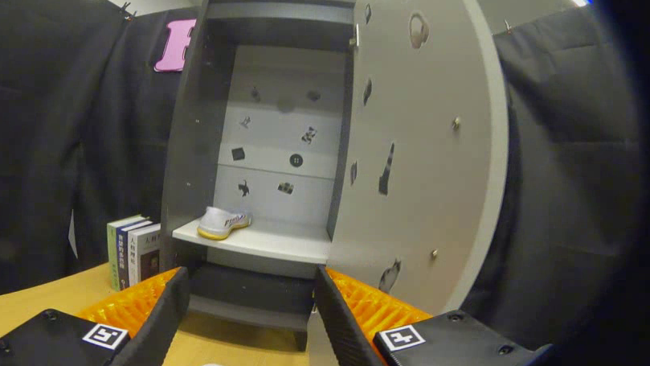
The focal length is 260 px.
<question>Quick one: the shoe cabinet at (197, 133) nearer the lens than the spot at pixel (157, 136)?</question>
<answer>yes</answer>
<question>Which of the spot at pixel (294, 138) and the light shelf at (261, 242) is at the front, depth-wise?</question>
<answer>the light shelf at (261, 242)</answer>
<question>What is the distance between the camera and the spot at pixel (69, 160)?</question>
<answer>about 71.3 cm</answer>
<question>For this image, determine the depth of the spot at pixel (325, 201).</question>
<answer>about 76.3 cm</answer>
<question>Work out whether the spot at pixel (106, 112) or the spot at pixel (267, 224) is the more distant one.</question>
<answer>the spot at pixel (106, 112)</answer>
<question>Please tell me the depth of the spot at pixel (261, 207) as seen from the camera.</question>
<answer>about 74.5 cm</answer>
